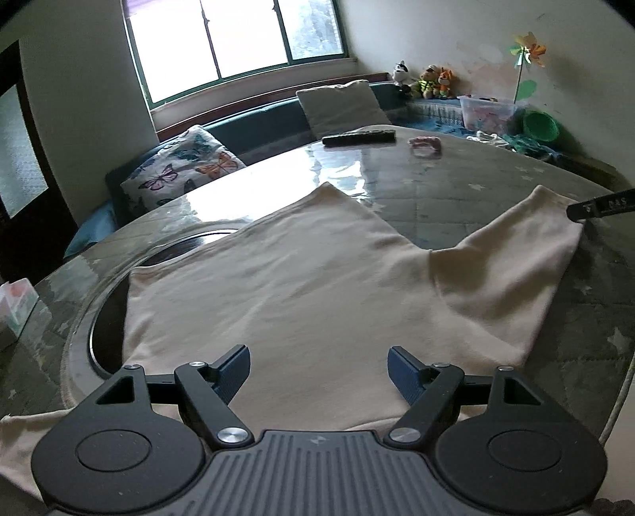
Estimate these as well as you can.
What depth does the camera see the spot at (291, 250) at, in centimeters? 29.1 centimetres
Depth of the spot at (288, 383) from the viewer, in centimeters? 16.7 centimetres
How far into the scene is the spot at (325, 124), counting from the camera, in centimeters? 181.4 centimetres
